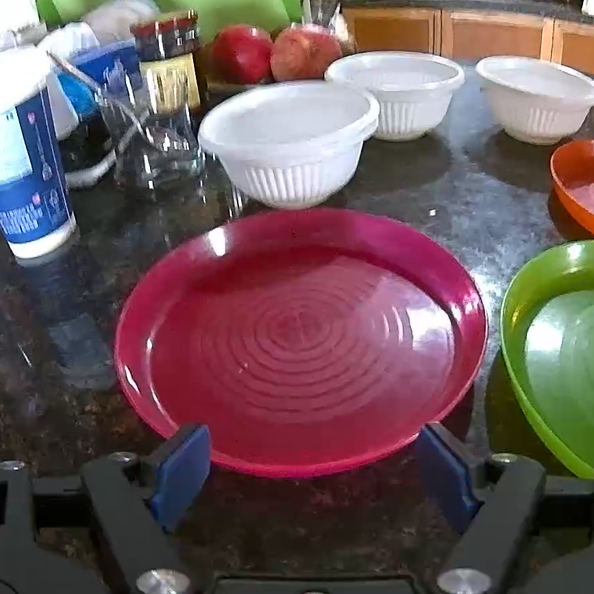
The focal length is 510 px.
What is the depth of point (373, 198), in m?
0.375
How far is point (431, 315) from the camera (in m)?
0.272
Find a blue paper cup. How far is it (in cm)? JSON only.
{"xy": [14, 162], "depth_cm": 30.2}
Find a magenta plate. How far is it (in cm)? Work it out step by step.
Location: (305, 340)
Edges: (113, 355), (486, 332)
Span in the image = sqrt((486 - 113)^2 + (355 - 332)^2) = 374 px
Actual span ≈ 18.4 cm
Depth = focal length * actual span / span in the image = 510 * 18.4 / 374 = 25.1 cm
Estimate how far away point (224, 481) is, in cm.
20.7
